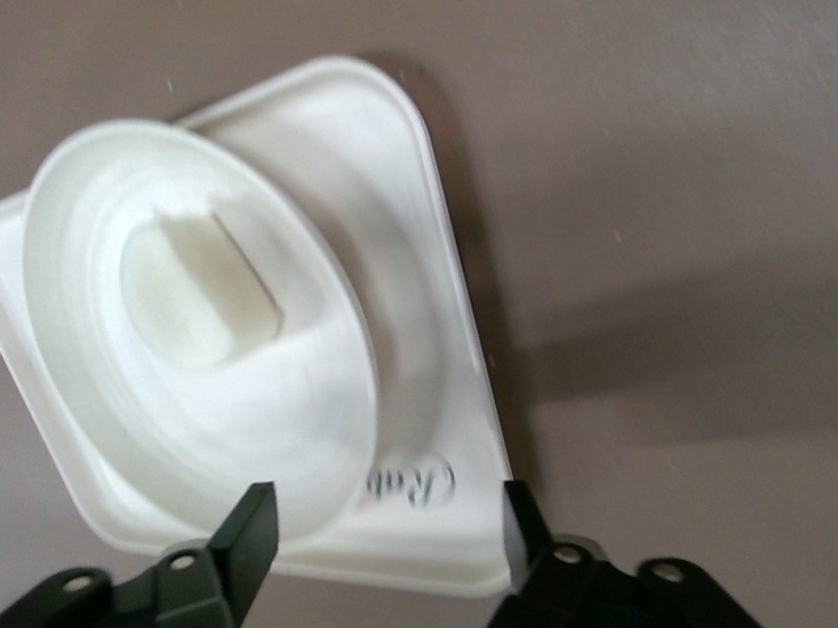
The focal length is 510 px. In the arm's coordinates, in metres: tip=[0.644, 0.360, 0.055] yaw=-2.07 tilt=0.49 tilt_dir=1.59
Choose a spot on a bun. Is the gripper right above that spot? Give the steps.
Bun: pixel (203, 287)
Where the gripper would land: (442, 428)
Gap right in the picture ≈ -0.088 m
Gap up in the picture ≈ 0.057 m
Picture right, in the arm's axes = (cos(yaw), sin(yaw)) = (cos(-2.07), sin(-2.07)) = (-0.479, -0.878)
Picture up, in the arm's axes = (-sin(yaw), cos(yaw)) = (0.878, -0.479)
Move = gap right × picture right + gap up × picture up = -0.088 × (-0.479, -0.878) + 0.057 × (0.878, -0.479) = (0.092, 0.050) m
Goal = tip + move = (0.644, 0.360) + (0.092, 0.050) = (0.736, 0.410) m
Length of the move = √(0.092² + 0.050²) = 0.105 m
Lined up (within 0.02 m)? 0.105 ≥ 0.02, so no
